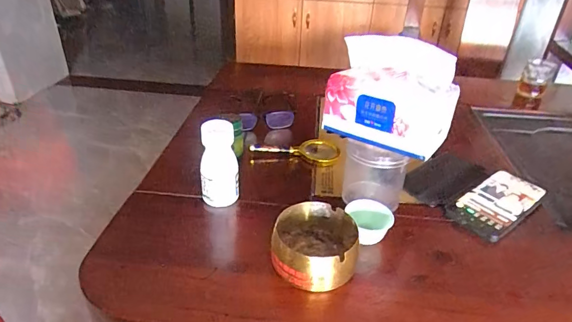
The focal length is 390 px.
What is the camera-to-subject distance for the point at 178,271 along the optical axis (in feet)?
1.455

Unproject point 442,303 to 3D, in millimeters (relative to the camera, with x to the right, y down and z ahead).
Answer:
(167, 152, 420)

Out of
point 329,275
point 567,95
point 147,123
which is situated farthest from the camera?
point 147,123

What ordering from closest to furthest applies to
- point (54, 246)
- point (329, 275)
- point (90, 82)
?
point (329, 275)
point (54, 246)
point (90, 82)

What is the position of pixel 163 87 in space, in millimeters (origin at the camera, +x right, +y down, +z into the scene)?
(-761, -459, 2450)

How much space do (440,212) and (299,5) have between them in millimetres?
2164

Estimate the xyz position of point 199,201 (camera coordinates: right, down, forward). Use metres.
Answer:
(-0.120, 0.057, 0.549)

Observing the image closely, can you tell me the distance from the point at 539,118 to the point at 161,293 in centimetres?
85.0

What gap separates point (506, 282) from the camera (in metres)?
0.447

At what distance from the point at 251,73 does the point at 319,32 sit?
163.1 cm

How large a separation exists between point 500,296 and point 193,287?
0.334 meters

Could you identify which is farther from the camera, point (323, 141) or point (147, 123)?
point (147, 123)

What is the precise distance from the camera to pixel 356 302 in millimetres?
419

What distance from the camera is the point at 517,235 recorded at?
20.48 inches

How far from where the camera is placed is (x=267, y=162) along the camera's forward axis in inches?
26.28

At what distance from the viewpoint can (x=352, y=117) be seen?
508 millimetres

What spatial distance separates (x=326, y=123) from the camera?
53.5 centimetres

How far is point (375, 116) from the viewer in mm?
489

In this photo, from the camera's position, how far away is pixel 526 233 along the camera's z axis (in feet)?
1.718

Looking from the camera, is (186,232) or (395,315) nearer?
(395,315)

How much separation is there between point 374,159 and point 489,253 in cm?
18.1

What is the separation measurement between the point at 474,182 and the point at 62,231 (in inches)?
56.54
